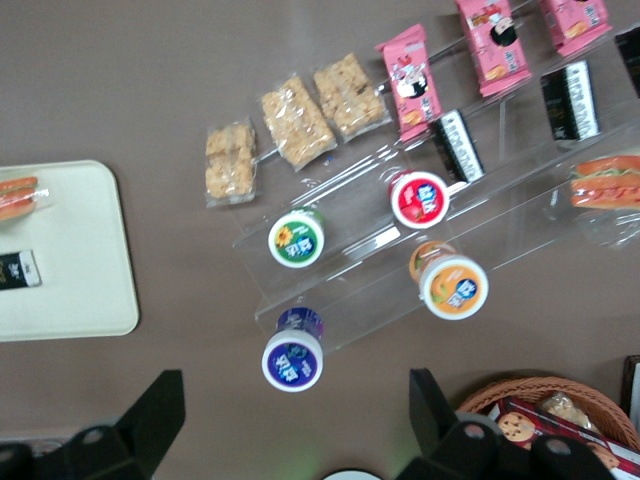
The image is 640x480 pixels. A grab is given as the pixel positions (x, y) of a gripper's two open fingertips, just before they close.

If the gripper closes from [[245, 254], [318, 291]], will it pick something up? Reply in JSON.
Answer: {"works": false, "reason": "misses"}

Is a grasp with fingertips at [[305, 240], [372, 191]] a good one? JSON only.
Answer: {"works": false, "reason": "finger_hits_object"}

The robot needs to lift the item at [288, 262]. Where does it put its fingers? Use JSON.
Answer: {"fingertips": [[269, 217], [329, 254]]}

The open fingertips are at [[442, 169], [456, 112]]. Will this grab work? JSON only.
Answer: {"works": false, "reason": "blocked"}

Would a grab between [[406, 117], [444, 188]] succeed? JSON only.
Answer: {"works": false, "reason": "slips"}

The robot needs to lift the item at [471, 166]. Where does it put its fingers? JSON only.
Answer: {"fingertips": [[413, 140], [493, 156]]}

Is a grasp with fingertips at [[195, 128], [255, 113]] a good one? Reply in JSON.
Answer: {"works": false, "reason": "slips"}

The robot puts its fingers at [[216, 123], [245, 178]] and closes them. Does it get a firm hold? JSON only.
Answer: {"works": false, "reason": "finger_hits_object"}

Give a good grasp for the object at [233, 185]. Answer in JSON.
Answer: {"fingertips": [[203, 168], [263, 164]]}

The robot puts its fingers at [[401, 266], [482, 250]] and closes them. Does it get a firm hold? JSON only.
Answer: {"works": true}

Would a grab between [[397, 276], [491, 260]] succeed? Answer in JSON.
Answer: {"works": true}

